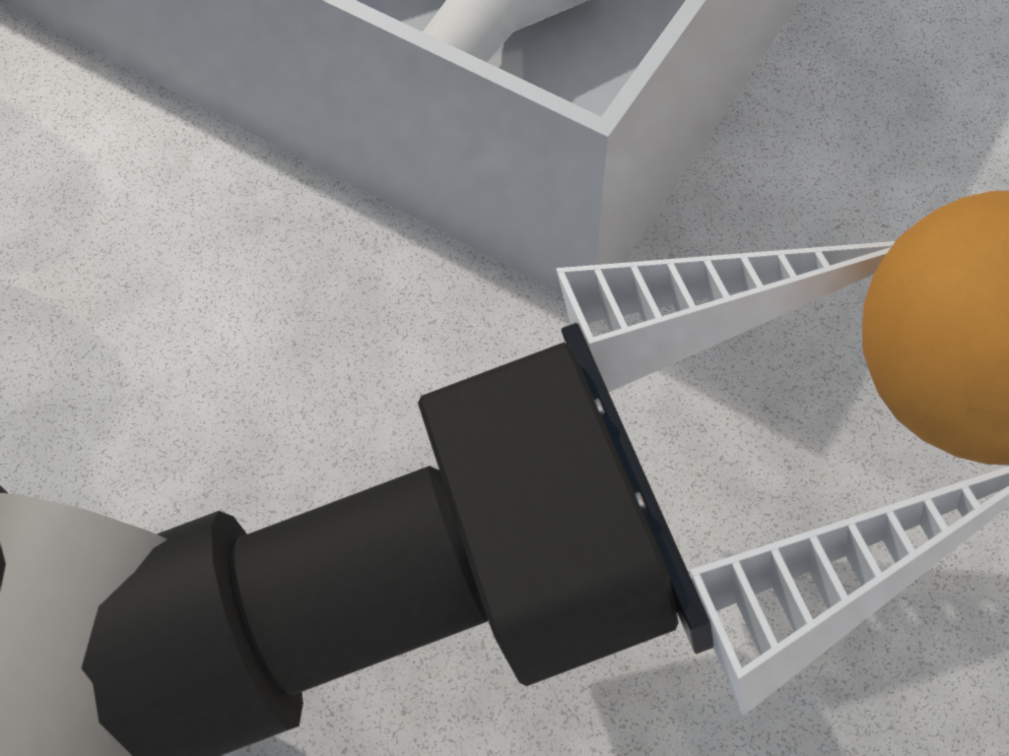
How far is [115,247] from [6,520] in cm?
22.2

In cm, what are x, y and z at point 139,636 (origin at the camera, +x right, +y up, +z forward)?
(-10.0, -7.1, 33.4)

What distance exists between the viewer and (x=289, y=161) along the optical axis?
1.841 feet

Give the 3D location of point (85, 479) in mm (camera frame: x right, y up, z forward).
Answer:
(-169, -41, 493)

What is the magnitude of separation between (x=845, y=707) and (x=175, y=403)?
290 mm

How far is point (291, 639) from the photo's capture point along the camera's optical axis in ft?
1.125

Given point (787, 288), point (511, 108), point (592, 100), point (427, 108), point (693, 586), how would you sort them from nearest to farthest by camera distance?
1. point (693, 586)
2. point (787, 288)
3. point (511, 108)
4. point (427, 108)
5. point (592, 100)

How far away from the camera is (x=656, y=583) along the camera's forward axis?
12.94 inches

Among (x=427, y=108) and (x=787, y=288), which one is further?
(x=427, y=108)

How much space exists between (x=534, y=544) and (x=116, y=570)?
4.65 inches

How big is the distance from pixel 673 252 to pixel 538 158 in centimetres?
10.8

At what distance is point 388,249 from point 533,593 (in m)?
0.246

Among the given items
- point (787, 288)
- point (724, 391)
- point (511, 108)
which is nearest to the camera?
point (787, 288)

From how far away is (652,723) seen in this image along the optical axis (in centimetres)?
44.7

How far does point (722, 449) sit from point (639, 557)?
174mm

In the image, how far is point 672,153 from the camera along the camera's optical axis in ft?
1.684

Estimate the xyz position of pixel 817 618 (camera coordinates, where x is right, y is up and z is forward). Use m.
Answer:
(0.082, -0.063, 0.321)

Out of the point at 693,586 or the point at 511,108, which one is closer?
the point at 693,586

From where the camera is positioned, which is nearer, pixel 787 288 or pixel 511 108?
pixel 787 288

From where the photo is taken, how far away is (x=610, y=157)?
0.432 metres

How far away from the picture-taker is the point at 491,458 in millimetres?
355

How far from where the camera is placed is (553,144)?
1.436ft

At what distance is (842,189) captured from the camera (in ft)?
1.799
